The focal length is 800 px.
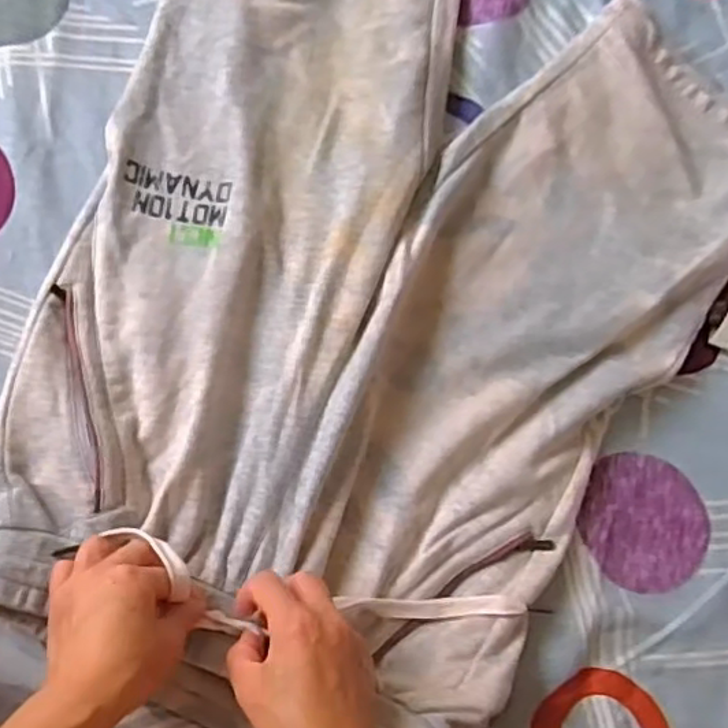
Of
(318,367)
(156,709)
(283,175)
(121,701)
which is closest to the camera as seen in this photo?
(121,701)

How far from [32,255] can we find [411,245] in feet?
0.802

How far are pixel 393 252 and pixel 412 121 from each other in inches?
3.84

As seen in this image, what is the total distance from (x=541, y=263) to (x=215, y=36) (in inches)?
10.58

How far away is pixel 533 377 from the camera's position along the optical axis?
0.565 meters

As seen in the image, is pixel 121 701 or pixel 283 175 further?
pixel 283 175

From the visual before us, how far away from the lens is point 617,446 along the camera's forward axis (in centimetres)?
58.0

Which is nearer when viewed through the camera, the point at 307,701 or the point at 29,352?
the point at 307,701

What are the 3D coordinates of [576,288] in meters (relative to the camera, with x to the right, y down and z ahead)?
(0.137, -0.046, 0.589)

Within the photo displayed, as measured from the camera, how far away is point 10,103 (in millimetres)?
537

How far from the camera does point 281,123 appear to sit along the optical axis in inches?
22.63

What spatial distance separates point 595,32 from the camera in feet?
2.146

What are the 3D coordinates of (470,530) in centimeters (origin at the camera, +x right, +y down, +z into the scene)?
(6.5, 10.6, 51.6)

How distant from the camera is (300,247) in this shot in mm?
547

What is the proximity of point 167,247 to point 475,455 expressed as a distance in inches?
9.43

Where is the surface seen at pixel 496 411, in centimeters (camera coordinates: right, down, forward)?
(8.2, 3.3, 54.7)

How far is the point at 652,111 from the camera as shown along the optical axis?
25.38 inches

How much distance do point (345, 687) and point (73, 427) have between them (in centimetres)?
22.1

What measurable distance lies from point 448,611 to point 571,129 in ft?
1.153

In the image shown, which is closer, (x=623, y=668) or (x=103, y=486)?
(x=103, y=486)

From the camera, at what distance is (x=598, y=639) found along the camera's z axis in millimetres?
527

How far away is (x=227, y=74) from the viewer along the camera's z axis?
1.871 feet

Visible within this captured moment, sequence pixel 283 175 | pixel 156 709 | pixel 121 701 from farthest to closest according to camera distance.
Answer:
pixel 283 175, pixel 156 709, pixel 121 701
